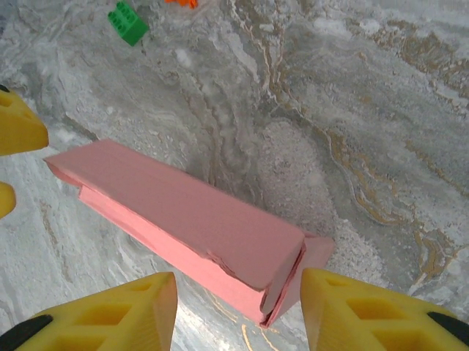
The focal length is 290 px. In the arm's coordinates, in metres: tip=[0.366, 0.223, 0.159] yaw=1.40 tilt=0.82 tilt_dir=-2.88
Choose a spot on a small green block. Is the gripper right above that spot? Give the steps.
Small green block: at (129, 25)
Where the gripper would land: (253, 280)
Gap right in the picture: about -0.185 m
Gap up in the picture: about 0.277 m
Picture right, in the arm's axes = (cos(yaw), sin(yaw)) = (cos(1.40), sin(1.40)) = (0.170, 0.985)
Picture up, in the arm's axes = (-sin(yaw), cos(yaw)) = (-0.985, 0.170)
Move = gap right * picture right + gap up * picture up = -0.185 * (0.170, 0.985) + 0.277 * (-0.985, 0.170) = (-0.304, -0.135) m
Goal = tip + move = (0.366, 0.223) + (-0.304, -0.135) = (0.062, 0.088) m
Length of the move = sqrt((-0.304)^2 + (-0.135)^2) = 0.333 m
Lined up (within 0.02 m)? 0.333 >= 0.02, so no
